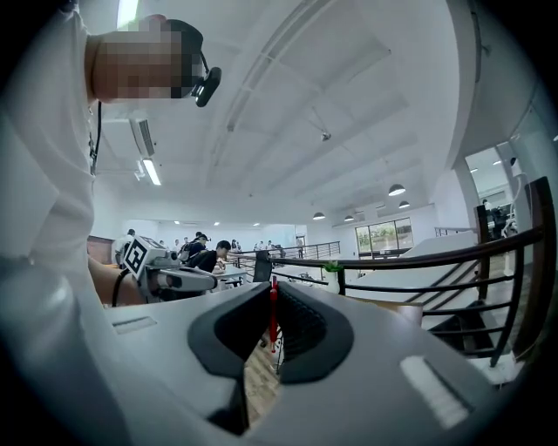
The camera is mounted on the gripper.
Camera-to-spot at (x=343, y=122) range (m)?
2.59 m
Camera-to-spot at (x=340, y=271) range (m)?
1.16 m
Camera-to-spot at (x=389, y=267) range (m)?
0.81 m
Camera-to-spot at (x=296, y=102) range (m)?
2.11 m
